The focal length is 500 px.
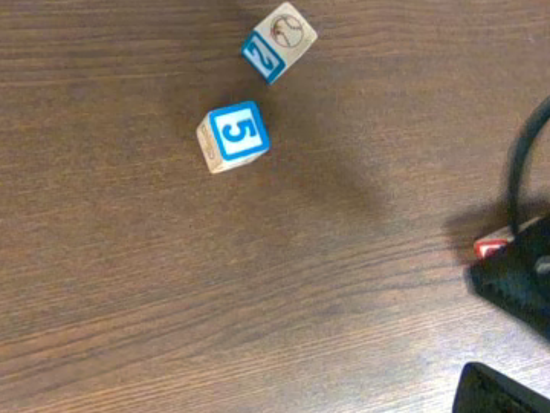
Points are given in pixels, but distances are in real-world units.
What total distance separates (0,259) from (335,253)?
0.20 m

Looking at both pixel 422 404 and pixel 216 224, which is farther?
pixel 422 404

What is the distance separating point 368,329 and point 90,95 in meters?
0.23

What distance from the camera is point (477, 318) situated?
36.0cm

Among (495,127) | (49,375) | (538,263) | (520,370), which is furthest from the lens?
(495,127)

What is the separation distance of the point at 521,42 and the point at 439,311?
0.743 ft

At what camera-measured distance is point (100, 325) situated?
26.7 centimetres

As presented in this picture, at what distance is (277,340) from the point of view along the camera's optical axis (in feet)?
1.00

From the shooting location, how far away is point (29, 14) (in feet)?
0.92

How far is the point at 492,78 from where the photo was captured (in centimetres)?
40.0

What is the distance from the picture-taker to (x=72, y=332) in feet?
0.86

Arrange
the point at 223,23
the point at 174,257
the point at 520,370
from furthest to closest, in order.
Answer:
the point at 520,370
the point at 223,23
the point at 174,257

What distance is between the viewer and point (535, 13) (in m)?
0.43

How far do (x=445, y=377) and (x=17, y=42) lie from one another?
1.125 feet

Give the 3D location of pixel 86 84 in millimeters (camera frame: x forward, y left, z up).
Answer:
(285, 112, 72)

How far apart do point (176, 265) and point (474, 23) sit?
0.29 meters

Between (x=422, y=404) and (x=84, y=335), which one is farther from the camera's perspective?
(x=422, y=404)

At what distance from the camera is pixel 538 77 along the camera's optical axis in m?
0.42

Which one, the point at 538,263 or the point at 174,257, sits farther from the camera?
the point at 174,257

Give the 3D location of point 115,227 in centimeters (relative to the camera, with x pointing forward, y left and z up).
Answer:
(27.8, 9.2, -1.2)

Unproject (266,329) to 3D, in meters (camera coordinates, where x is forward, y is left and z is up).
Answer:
(0.303, 0.006, -0.075)

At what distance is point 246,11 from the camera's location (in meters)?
0.33

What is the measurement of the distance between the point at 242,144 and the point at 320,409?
16.8 centimetres
